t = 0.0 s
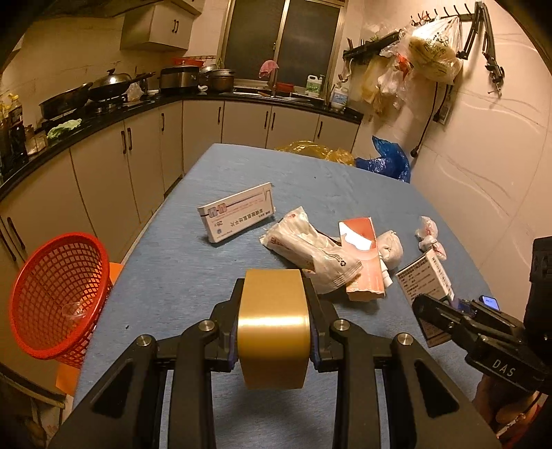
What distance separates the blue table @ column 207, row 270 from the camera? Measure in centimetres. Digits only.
24.2

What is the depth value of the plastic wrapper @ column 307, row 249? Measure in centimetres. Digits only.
23.3

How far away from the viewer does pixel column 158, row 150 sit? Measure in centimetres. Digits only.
123.7

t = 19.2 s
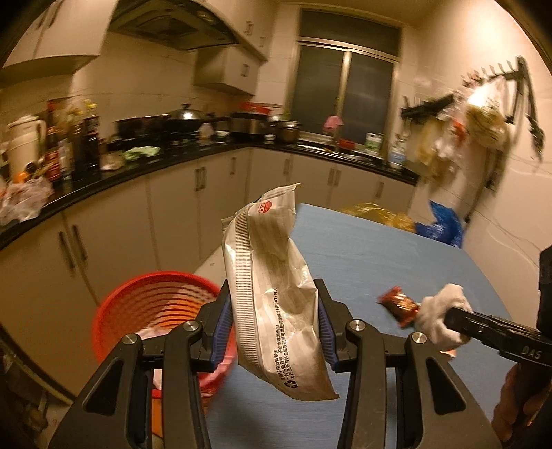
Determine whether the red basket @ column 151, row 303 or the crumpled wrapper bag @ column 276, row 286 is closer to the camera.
crumpled wrapper bag

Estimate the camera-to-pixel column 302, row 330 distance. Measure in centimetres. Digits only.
9.3

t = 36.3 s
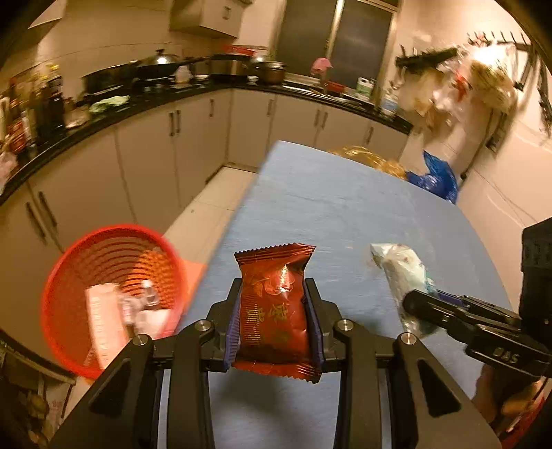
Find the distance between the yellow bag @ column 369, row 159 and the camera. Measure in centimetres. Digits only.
100.2

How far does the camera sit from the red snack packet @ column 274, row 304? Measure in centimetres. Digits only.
9.9

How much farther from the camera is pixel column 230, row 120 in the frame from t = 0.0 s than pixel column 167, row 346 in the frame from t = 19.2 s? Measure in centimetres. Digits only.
142.2

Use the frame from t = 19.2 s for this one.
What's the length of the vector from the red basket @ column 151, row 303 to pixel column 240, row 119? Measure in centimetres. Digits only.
168.2

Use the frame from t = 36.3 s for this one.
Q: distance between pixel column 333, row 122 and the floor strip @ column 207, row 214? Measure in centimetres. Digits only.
114.3

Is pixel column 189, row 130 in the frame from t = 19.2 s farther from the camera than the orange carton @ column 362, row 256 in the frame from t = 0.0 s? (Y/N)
Y.

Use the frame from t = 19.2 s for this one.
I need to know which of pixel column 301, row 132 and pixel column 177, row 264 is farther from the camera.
pixel column 301, row 132

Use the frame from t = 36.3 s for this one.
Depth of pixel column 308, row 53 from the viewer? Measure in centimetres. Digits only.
152.3

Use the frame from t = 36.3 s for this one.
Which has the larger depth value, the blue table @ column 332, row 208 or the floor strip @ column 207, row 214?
floor strip

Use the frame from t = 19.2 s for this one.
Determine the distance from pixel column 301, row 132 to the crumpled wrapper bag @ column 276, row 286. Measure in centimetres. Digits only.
229.9

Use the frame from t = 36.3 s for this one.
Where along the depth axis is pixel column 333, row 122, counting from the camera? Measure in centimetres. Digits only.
141.5

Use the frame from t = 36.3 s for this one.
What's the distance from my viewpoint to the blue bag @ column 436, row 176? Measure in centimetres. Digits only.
75.8

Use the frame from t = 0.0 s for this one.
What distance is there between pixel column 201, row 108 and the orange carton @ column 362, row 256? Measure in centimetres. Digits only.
167.5

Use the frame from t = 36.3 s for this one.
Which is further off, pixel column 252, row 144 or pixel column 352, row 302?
pixel column 252, row 144

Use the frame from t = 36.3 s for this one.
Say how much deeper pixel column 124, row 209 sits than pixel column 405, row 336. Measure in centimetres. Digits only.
68.1

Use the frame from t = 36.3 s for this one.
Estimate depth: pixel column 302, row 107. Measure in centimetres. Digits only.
139.2

